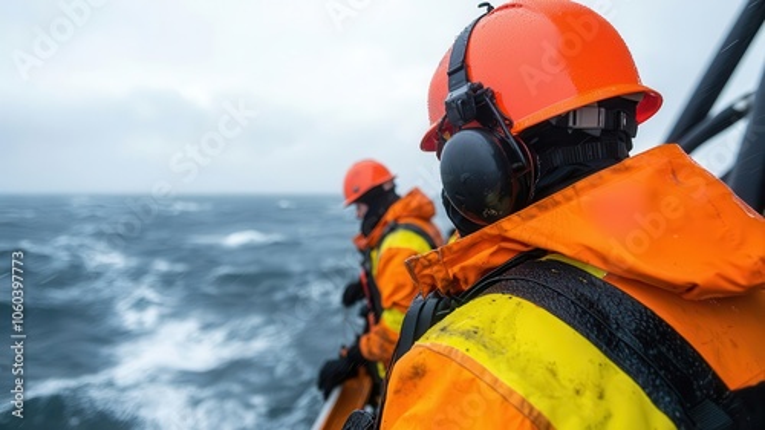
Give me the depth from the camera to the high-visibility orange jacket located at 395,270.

3.25 m

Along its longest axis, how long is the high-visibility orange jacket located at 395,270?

0.89 m

